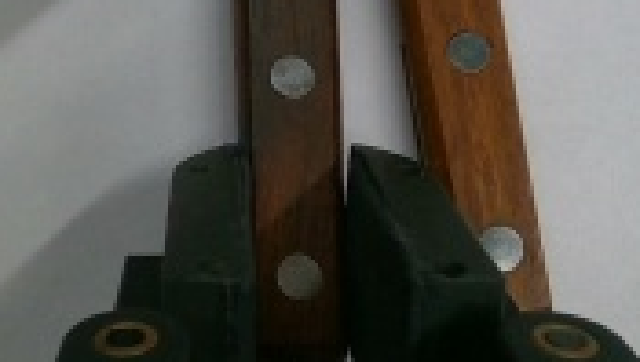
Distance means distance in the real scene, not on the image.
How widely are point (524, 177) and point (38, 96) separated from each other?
0.07 meters

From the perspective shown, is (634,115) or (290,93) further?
(634,115)

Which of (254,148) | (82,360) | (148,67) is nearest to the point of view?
(82,360)

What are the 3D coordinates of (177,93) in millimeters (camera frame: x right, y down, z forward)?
(-21, -13, 117)

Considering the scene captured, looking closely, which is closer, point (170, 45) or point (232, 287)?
point (232, 287)

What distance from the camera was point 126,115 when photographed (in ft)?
0.38

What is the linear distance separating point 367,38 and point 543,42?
27 mm

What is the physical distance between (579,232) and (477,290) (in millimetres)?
53

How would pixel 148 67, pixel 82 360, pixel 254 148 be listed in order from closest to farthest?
pixel 82 360 < pixel 254 148 < pixel 148 67

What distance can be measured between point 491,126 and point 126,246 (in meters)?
0.05

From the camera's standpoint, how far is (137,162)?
114mm

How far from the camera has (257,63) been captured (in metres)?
0.10

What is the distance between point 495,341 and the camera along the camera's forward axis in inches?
2.91

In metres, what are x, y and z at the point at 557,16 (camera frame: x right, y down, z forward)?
(0.037, -0.026, 0.128)

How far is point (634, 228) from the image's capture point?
123 millimetres

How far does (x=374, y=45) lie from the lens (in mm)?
123

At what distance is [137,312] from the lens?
71mm

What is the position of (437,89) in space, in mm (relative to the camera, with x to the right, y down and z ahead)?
(14, -11, 99)

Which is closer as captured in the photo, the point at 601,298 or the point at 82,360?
the point at 82,360

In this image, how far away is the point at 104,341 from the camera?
68mm

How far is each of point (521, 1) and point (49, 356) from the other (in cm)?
8.9

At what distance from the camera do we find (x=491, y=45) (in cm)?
11.4

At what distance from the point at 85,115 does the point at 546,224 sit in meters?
0.07
